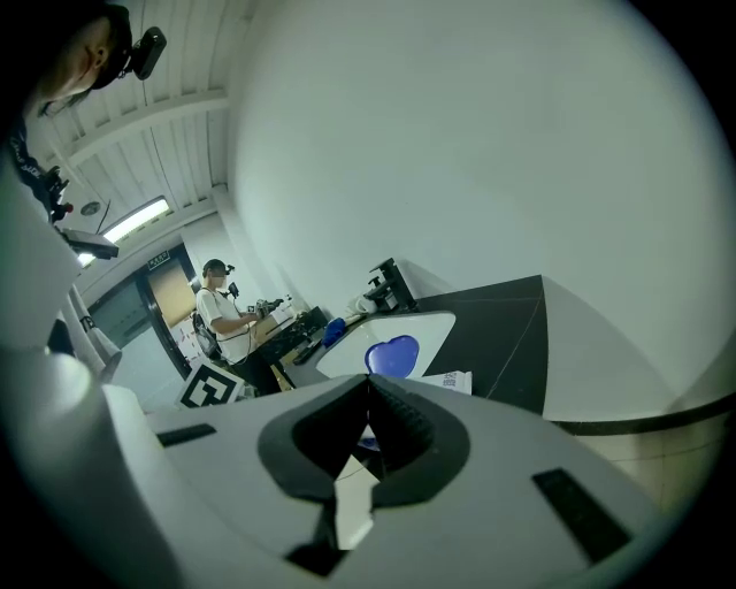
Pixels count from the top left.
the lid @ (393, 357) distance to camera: 285 mm
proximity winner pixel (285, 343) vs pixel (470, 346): Pixel (470, 346)
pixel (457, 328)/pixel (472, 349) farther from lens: Pixel (457, 328)
